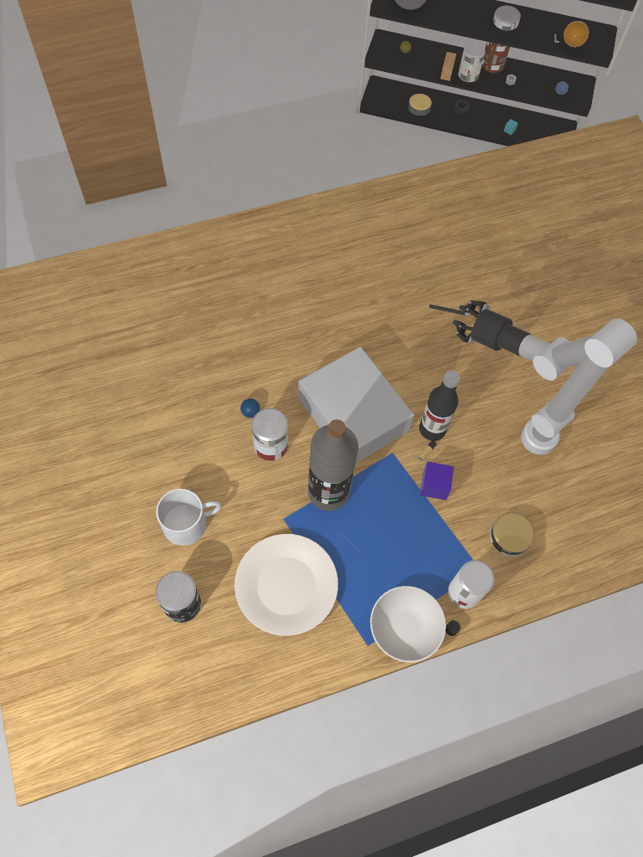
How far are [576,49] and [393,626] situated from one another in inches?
81.82

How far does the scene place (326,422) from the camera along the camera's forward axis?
65.95 inches

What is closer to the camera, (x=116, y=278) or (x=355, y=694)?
(x=116, y=278)

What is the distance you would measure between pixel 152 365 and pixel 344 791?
3.863 ft

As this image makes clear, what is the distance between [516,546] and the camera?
63.09 inches

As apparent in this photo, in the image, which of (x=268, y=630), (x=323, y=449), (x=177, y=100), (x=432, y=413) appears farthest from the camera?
(x=177, y=100)

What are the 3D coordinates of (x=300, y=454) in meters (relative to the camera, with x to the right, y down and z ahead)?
(-0.046, 0.056, 1.710)

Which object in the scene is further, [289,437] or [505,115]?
[505,115]

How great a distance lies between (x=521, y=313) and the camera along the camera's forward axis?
6.193 feet

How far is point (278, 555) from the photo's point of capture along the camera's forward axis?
1.60 meters

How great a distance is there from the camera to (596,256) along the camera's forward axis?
196.9 centimetres

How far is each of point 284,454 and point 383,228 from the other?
0.66 metres

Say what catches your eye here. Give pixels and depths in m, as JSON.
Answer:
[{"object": "bowl", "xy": [408, 623], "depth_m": 1.558}]

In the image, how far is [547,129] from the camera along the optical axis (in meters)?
3.04

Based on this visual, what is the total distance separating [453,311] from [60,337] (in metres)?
0.88

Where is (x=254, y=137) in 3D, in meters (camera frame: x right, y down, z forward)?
(-0.251, -1.085, 2.978)

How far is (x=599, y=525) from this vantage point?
1666 millimetres

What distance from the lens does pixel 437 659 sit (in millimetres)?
2184
